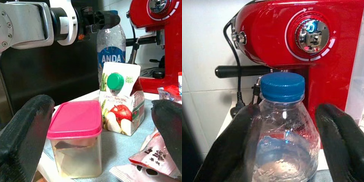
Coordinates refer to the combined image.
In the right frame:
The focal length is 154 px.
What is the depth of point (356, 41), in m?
0.225
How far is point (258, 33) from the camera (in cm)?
21.5
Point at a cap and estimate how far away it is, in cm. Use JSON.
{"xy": [283, 86], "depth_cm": 9.4}
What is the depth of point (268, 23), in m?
0.210
